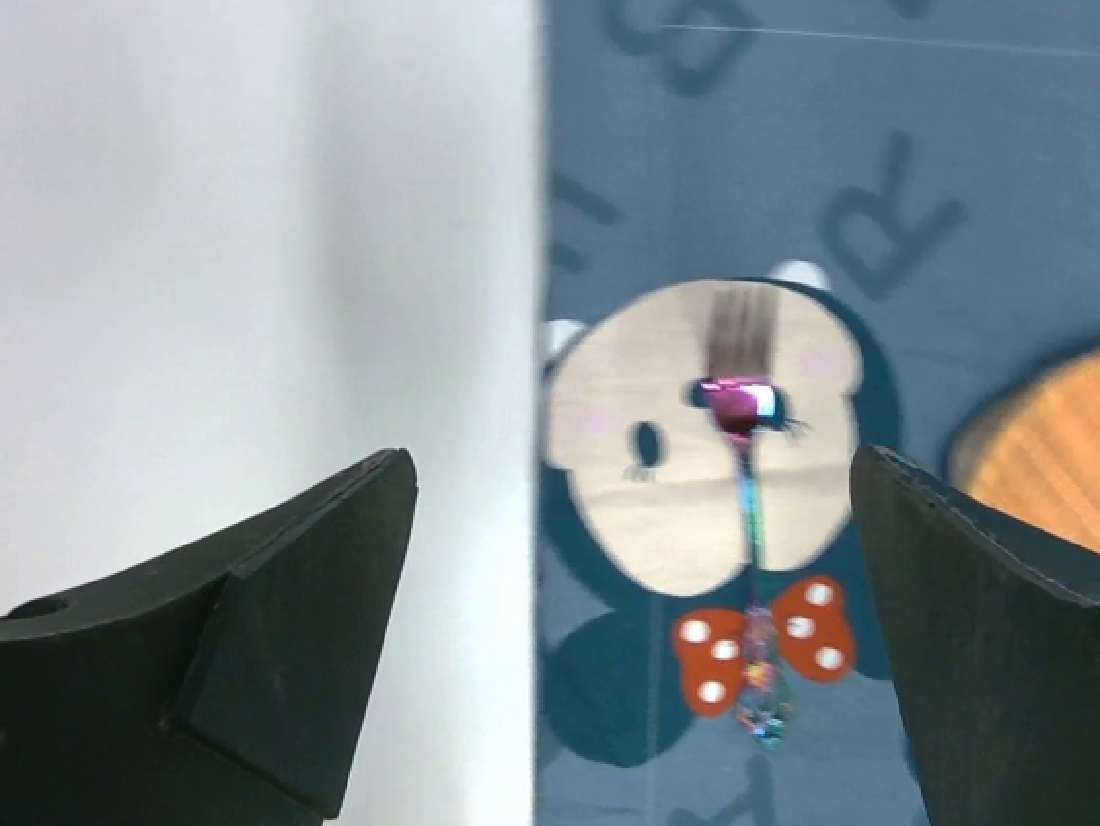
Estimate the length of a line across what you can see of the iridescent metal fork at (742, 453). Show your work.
True size: about 19.4 cm
Edge pixels: (736, 287), (754, 735)
Apparent size = sqrt((754 - 736)^2 + (735 - 287)^2) = 448 px
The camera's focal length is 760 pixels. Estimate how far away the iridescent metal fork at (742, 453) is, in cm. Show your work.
Depth = focal length * true size / apparent size = 760 * 19.4 / 448 = 32.9 cm
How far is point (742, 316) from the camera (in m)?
0.308
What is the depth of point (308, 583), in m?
0.102
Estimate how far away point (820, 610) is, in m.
0.327
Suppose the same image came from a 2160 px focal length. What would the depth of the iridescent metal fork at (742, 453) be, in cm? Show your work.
Depth = focal length * true size / apparent size = 2160 * 19.4 / 448 = 93.5 cm
